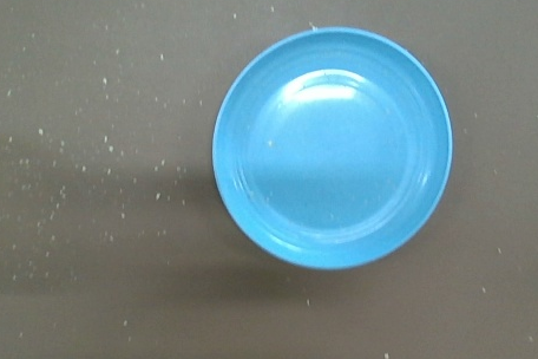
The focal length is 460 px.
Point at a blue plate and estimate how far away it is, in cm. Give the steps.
Location: (333, 137)
Edges: (224, 202), (440, 94)
Apparent span = √((440 - 224)² + (202 - 94)²) = 241 px
Physical span ≈ 19.7 cm
Depth = focal length × physical span / apparent span = 460 × 19.7 / 241 = 37.6 cm
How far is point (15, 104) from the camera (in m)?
0.380
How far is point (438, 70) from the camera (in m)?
0.392
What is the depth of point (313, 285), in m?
0.433
